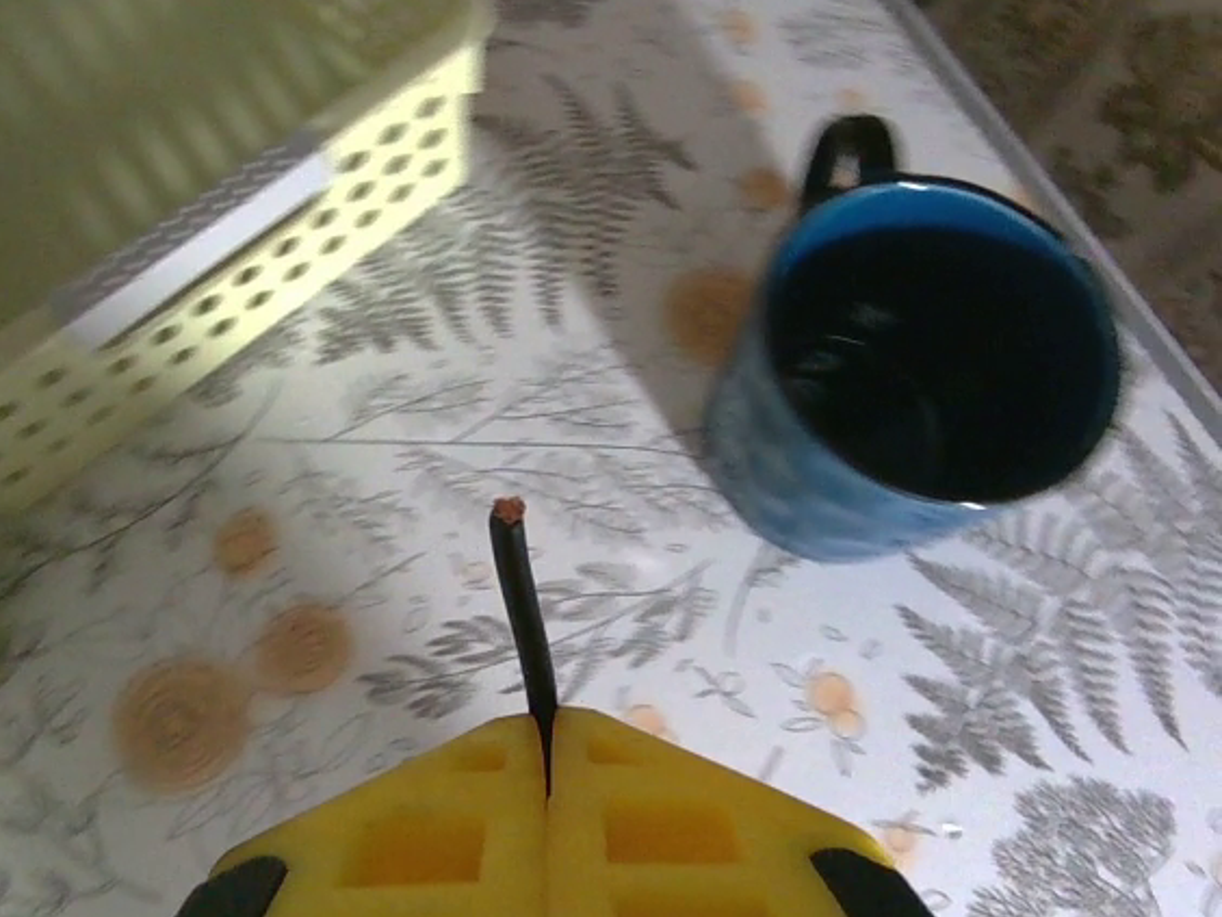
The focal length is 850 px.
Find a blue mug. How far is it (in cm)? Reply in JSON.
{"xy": [930, 365], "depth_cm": 26.7}
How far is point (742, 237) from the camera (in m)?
0.307
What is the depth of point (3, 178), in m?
0.302
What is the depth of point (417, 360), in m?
0.287
